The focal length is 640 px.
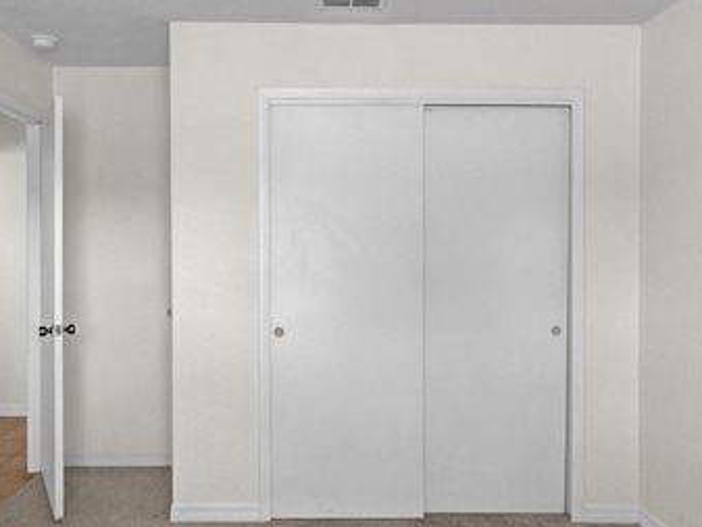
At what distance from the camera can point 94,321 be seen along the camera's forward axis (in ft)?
12.8

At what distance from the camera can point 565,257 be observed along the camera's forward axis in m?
3.32

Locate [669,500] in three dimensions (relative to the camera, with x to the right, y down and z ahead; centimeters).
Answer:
(142, 107, 299)

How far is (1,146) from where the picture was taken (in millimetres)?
4973

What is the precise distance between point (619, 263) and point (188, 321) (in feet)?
7.07

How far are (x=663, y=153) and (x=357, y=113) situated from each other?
56.0 inches

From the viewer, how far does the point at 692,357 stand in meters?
2.83

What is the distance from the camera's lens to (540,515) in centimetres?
329

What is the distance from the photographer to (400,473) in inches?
127

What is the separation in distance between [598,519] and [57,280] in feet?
9.49

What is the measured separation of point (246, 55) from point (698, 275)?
2251mm

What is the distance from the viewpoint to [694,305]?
2.82 metres

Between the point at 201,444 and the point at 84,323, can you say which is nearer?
the point at 201,444

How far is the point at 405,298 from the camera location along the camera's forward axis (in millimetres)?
3227

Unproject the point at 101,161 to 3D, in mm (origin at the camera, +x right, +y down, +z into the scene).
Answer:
(-1569, -637, 3884)

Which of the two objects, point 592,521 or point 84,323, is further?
point 84,323

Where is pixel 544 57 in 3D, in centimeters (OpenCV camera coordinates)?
(94, -101, 325)

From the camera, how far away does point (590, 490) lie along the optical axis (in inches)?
128

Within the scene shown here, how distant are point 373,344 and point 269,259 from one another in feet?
2.21

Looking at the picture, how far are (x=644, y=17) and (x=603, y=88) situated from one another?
35 centimetres
